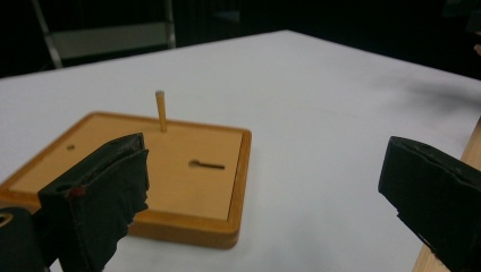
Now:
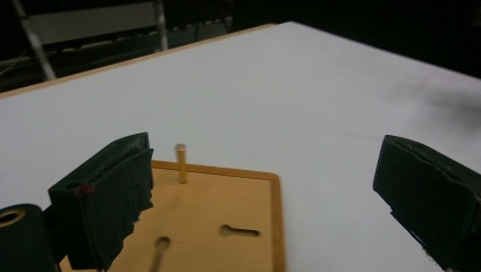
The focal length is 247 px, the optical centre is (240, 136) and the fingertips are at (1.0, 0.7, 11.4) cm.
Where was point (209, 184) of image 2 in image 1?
[186, 133]
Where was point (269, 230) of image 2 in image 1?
[234, 166]
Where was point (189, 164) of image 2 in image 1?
[171, 121]
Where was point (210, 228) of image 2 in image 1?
[181, 162]
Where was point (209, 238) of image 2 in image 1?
[179, 169]
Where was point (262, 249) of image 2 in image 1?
[225, 178]
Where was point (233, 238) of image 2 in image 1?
[200, 170]
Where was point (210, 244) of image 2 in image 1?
[179, 173]
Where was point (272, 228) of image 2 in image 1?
[237, 164]
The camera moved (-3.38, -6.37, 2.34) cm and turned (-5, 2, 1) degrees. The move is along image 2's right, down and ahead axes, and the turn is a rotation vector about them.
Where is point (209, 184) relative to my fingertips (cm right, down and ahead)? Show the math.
In image 1: (186, 133)
Lens distortion: small
Corrected for the turn = (186, 133) rotated by (5, -2, -1) degrees = (176, 112)
Shift in y = 112 − 184 = -72 px
Pixels from centre = 112 − 136 = -24 px
Depth = (focal length × move down − pixels from centre × move ahead) ÷ shift = (247 × (-6.37) − (-24) × 2.34) ÷ (-72) = (-1573.39 − (-56.16)) ÷ (-72) = -1517.23 ÷ (-72) = 21.1 cm
Right of the camera = (x − centre x) × depth ÷ focal length = (209 − 240) × 21.1 ÷ 247 = -2.6 cm
Down from the camera = (y − centre y) × depth ÷ focal length = (184 − 136) × 21.1 ÷ 247 = 4.1 cm
From the fingertips = (right, down, depth) − fingertips = (-2.6, 4.1, 21.1) − (1.0, 0.7, 11.4) = (-3.6, 3.4, 9.7) cm
Would the fingertips close on that exact spot? no
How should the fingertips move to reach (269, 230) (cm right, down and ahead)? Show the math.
In image 1: (234, 166)
Lens distortion: small
Corrected for the turn = (234, 166) rotated by (5, -2, -1) degrees = (226, 145)
Shift in y = 145 − 230 = -85 px
Pixels from centre = 145 − 136 = 9 px
Depth = (focal length × move down − pixels from centre × move ahead) ÷ shift = (247 × (-6.37) − 9 × 2.34) ÷ (-85) = (-1573.39 − 21.06) ÷ (-85) = -1594.45 ÷ (-85) = 18.8 cm
Right of the camera = (x − centre x) × depth ÷ focal length = (269 − 240) × 18.8 ÷ 247 = 2.2 cm
Down from the camera = (y − centre y) × depth ÷ focal length = (230 − 136) × 18.8 ÷ 247 = 7.2 cm
From the fingertips = (right, down, depth) − fingertips = (2.2, 7.2, 18.8) − (1.0, 0.7, 11.4) = (1.2, 6.5, 7.4) cm
Would the fingertips close on that exact spot? no
